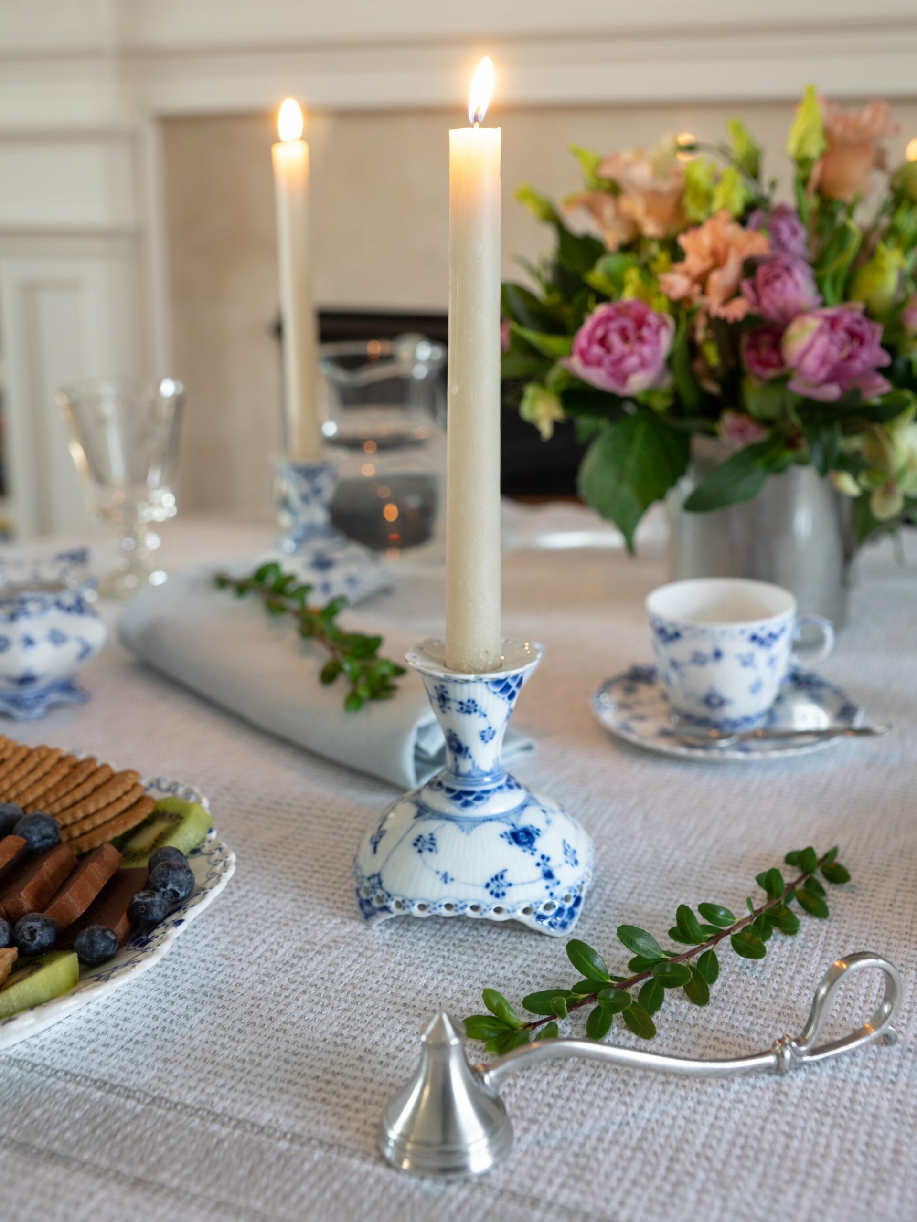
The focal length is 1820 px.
Grasp planning: width of the blue fluted porcelain candlestick located at x=476, y=816 in millimeters? Answer: Approx. 87 millimetres.
How long would the silver spoon on saucer be if I held it up to a ruler in millimeters? Answer: Approx. 106 millimetres.
For this photo, is the blue fluted porcelain candlestick located at x=476, y=816 or the folded gray napkin closer to the camera? Answer: The blue fluted porcelain candlestick.
Say the depth of the silver spoon on saucer. (Unit: millimeters) Answer: Approx. 907 millimetres.
